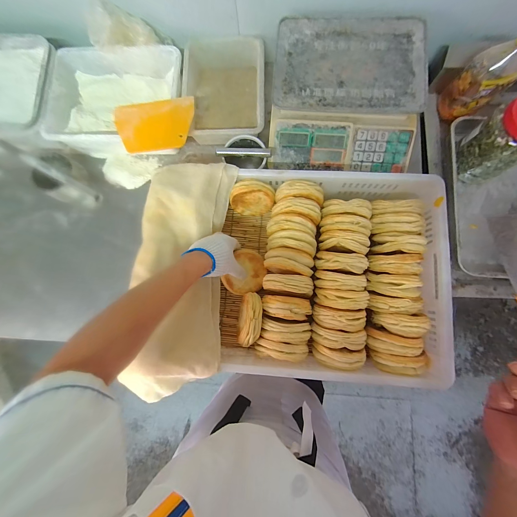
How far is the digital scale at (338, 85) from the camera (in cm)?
58.1
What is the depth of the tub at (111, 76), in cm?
64.8
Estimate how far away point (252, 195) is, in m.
0.531
